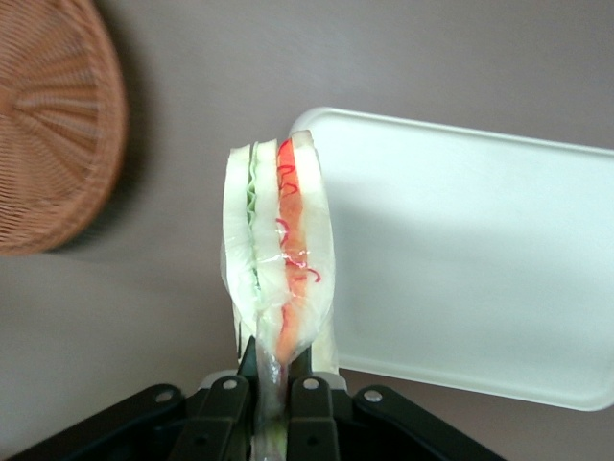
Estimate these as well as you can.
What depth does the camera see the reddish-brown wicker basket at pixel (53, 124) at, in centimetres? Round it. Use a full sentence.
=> The distance from the camera to the reddish-brown wicker basket at pixel (53, 124) is 36 cm.
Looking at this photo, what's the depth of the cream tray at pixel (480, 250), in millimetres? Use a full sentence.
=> The distance from the camera to the cream tray at pixel (480, 250) is 368 mm.
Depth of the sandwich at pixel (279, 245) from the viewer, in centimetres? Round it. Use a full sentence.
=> The sandwich at pixel (279, 245) has a depth from the camera of 16 cm.
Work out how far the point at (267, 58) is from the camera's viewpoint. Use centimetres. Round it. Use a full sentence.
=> The point at (267, 58) sits 34 cm from the camera.
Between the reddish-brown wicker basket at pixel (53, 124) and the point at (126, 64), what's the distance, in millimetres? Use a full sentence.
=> The reddish-brown wicker basket at pixel (53, 124) and the point at (126, 64) sit about 93 mm from each other.
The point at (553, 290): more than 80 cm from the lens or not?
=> No
